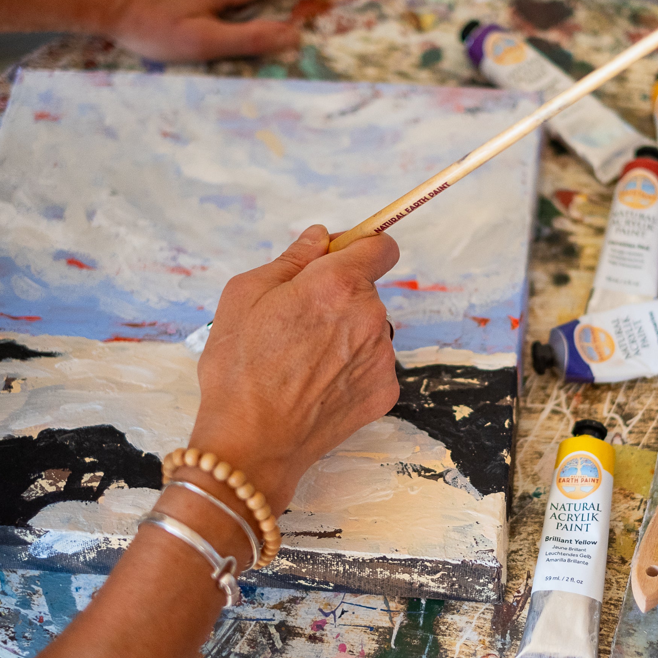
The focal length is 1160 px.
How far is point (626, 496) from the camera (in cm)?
62.5
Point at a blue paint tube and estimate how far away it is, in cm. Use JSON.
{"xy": [652, 334], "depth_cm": 67.3}
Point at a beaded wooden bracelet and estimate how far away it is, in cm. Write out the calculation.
Pixel: (239, 489)
Opposite edges: (176, 447), (281, 539)
Size in pixels = sqrt((281 - 176)^2 + (539 - 447)^2) = 140 px
Physical size ≈ 6.5 cm
Distance from the camera = focal length * physical size / size in pixels = 1160 * 6.5 / 140 = 53.9 cm
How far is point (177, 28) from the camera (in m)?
0.834
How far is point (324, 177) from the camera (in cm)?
74.2
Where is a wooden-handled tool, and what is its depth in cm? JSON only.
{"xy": [506, 136], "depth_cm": 59.0}
